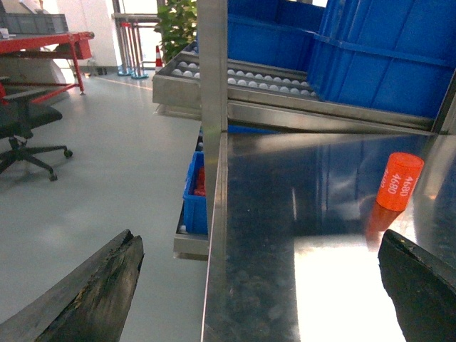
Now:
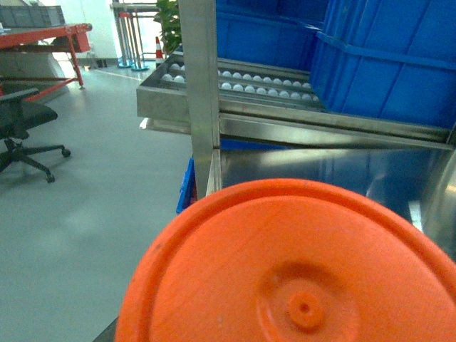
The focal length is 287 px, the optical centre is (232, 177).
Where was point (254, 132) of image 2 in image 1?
[259, 117]
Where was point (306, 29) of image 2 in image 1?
[304, 33]
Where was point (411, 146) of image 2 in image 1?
[400, 132]
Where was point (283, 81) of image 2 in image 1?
[282, 79]
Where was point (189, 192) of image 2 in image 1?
[194, 182]
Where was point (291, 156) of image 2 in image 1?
[292, 139]
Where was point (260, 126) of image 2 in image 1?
[264, 112]
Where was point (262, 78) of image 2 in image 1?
[263, 76]
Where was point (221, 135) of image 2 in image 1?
[229, 120]
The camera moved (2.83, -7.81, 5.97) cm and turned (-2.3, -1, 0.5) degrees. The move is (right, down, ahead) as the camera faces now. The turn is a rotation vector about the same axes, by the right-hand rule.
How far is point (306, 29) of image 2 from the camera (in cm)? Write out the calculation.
In image 1: (304, 33)
Lens distortion: small
With the camera's turn undone = (304, 33) rotated by (2.3, 1, -0.5) degrees = (310, 17)
Parallax in y = 17 − 29 = -12 px
Pixels from centre = 17 − 177 = -160 px
Depth = (focal length × move down − pixels from centre × move ahead) / parallax = (287 × (-7.81) − (-160) × 5.97) / (-12) = (-2241.47 − (-955.2)) / (-12) = -1286.27 / (-12) = 107.2 cm
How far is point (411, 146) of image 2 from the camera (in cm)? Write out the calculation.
In image 1: (400, 132)
Lens distortion: small
With the camera's turn undone = (400, 132) rotated by (2.3, 1, -0.5) degrees = (408, 118)
Parallax in y = 118 − 146 = -28 px
Pixels from centre = 118 − 177 = -59 px
Depth = (focal length × move down − pixels from centre × move ahead) / parallax = (287 × (-7.81) − (-59) × 5.97) / (-28) = (-2241.47 − (-352.23)) / (-28) = -1889.24 / (-28) = 67.5 cm
